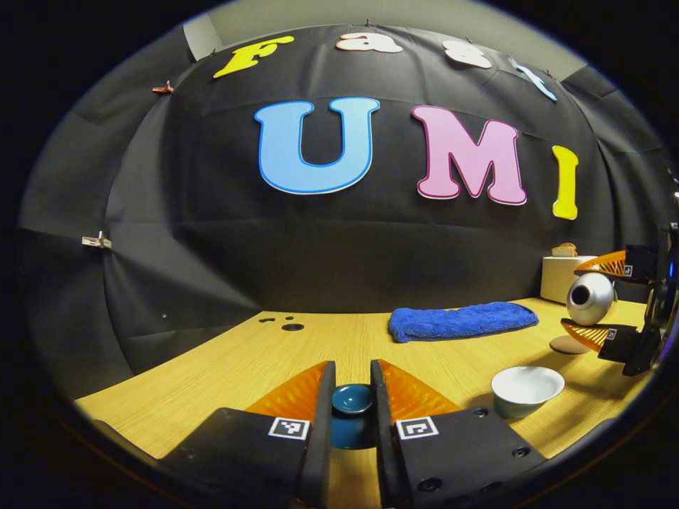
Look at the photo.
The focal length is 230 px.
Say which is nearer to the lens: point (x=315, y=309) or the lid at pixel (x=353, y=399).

The lid at pixel (x=353, y=399).

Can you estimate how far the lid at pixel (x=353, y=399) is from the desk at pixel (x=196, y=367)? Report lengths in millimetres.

292mm.

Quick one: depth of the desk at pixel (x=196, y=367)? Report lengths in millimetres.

249mm.

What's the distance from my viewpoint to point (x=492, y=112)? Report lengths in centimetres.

46.1cm.

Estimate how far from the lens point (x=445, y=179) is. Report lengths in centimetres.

50.7cm.

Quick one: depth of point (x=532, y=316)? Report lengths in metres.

0.338m.

